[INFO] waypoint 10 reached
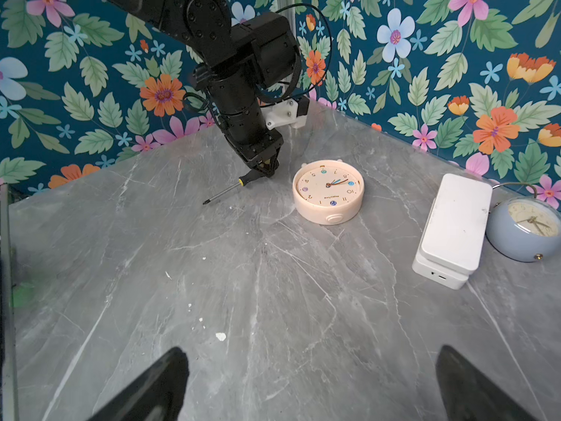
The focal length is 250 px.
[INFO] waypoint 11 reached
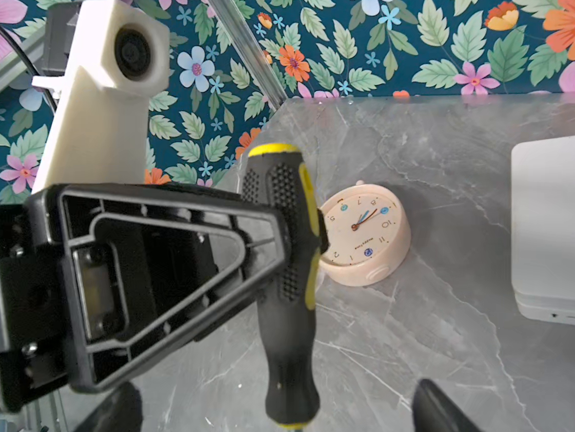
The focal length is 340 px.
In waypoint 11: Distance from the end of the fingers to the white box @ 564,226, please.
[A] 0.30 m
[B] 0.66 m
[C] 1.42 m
A
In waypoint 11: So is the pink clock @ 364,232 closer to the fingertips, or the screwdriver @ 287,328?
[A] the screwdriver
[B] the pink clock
A
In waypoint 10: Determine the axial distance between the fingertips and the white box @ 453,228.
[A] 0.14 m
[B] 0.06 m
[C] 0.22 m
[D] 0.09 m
C
